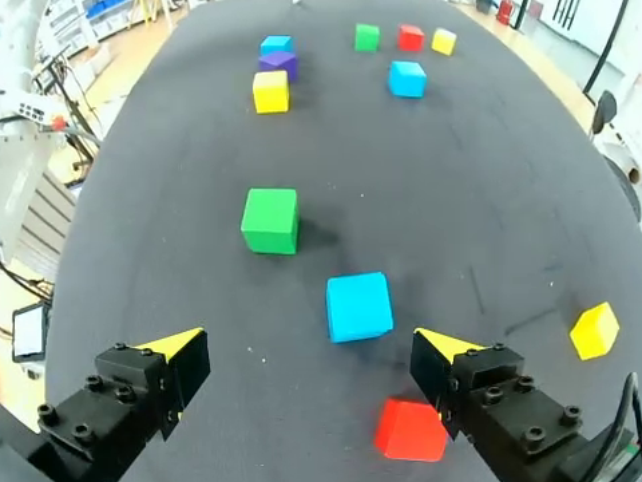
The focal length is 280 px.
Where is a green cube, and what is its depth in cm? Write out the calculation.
Pixel: (272, 216)
Endpoints: (269, 189), (269, 253)
Span in the image = 253 − 189 = 64 px
Physical span ≈ 4.0 cm
Distance from the camera = focal length × physical span / span in the image = 280 × 4.0 / 64 = 17.5 cm
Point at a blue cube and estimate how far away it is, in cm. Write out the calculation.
Pixel: (357, 297)
Endpoints: (328, 311), (389, 303)
Span in the image = √((389 − 328)² + (311 − 303)²) = 62 px
Physical span ≈ 3.1 cm
Distance from the camera = focal length × physical span / span in the image = 280 × 3.1 / 62 = 14.0 cm
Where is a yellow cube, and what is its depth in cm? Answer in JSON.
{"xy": [272, 93], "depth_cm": 23.2}
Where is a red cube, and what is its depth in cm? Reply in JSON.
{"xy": [411, 431], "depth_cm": 10.3}
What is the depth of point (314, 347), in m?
0.15
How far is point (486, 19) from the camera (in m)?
2.56
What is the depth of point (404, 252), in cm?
18.2
